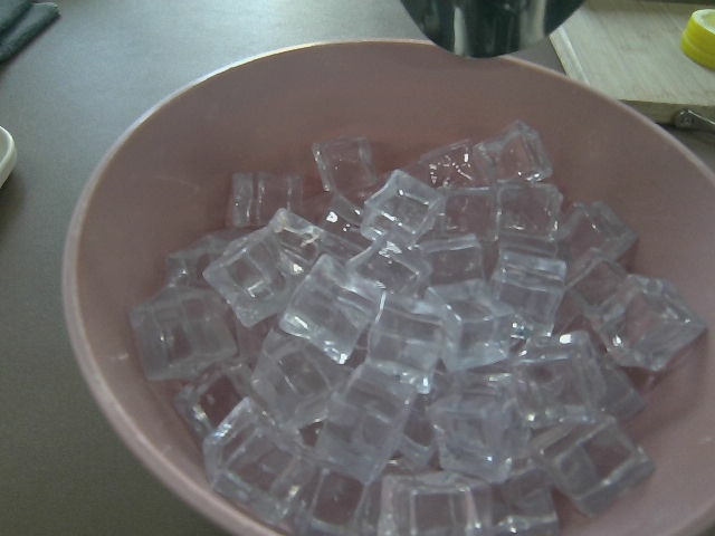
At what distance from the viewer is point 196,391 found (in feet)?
0.574

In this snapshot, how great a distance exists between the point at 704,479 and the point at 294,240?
0.485 ft

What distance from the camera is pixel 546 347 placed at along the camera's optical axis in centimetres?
17.9

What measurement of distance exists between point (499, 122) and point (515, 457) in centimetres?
14.6

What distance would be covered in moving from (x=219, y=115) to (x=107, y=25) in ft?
0.901

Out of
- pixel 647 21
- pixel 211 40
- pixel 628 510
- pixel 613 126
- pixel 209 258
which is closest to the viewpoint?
pixel 628 510

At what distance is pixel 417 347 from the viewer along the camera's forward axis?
17.4cm

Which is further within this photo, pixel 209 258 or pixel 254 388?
pixel 209 258

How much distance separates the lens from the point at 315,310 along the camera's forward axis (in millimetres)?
181

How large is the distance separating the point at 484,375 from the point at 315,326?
5.9 cm

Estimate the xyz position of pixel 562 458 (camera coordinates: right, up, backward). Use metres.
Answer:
(0.063, -0.058, -0.161)

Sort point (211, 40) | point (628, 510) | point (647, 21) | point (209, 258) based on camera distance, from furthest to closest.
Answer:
1. point (647, 21)
2. point (211, 40)
3. point (209, 258)
4. point (628, 510)

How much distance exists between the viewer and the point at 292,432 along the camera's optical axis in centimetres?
16.4

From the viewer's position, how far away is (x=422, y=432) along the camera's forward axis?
0.168m

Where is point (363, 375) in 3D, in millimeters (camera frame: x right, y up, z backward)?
(2, -34, -169)

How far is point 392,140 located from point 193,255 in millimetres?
106

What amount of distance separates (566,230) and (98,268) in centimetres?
17.6

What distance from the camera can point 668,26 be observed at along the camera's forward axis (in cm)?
43.0

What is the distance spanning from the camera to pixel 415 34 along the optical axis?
42.6cm

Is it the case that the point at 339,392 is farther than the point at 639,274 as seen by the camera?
No

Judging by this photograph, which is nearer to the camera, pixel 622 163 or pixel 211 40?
pixel 622 163

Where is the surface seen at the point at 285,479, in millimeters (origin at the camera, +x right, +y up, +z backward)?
(-22, -63, -158)

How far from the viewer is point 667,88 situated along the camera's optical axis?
36.4 cm
